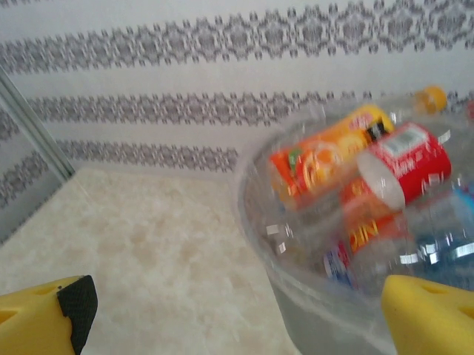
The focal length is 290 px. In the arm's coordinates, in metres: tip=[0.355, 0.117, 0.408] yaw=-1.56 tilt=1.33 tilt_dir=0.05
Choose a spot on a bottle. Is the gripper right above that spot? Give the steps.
Bottle: pixel (304, 166)
Spot straight below the gripper: below the picture
Offset right in the picture ~ 0.049 m
Offset up in the picture ~ 0.176 m
Picture right, in the arm's axes = (cos(yaw), sin(yaw)) = (cos(-1.56), sin(-1.56)) = (0.011, -1.000)
Picture up, in the arm's axes = (-sin(yaw), cos(yaw)) = (1.000, 0.011)
Move = offset right * picture right + offset up * picture up = 0.049 * (0.011, -1.000) + 0.176 * (1.000, 0.011) = (0.177, -0.047) m
Goal = tip + move = (0.355, 0.117) + (0.177, -0.047) = (0.532, 0.070) m
Length of the move = sqrt(0.177**2 + (-0.047)**2) = 0.183 m
Lined up (within 0.02 m)? 0.183 >= 0.02, so no
